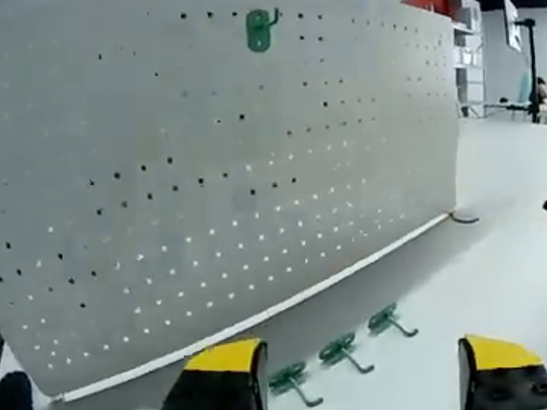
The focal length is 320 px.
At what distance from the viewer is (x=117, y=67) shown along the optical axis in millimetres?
236

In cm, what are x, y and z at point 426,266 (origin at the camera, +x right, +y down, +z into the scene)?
(20.8, 8.8, 40.4)

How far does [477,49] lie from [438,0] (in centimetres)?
95.8

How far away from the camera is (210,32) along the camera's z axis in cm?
26.5

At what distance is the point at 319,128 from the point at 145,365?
0.331 meters

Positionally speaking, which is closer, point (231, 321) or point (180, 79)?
point (180, 79)

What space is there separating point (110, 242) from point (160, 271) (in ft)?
0.189

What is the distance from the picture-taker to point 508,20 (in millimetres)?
1332

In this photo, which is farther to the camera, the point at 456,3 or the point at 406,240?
the point at 456,3

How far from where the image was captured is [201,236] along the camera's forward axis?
0.313m

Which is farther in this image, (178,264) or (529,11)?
(529,11)

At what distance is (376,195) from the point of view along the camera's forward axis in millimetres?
422

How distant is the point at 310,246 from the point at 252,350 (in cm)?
28.6

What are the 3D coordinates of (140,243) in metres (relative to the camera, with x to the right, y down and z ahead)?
(-0.127, 0.036, 0.282)

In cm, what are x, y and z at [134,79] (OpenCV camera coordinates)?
(-12.7, -10.3, 24.6)

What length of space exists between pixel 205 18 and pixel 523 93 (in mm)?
2338

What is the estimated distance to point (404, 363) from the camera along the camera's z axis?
260 millimetres

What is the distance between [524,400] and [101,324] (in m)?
0.332

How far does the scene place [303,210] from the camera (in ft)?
1.202

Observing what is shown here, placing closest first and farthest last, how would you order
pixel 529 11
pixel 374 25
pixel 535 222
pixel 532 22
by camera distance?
1. pixel 374 25
2. pixel 535 222
3. pixel 532 22
4. pixel 529 11

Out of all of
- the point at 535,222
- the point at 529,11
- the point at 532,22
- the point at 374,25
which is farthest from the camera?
the point at 529,11

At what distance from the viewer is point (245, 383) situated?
8.3 centimetres

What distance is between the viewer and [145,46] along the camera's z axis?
9.52 inches
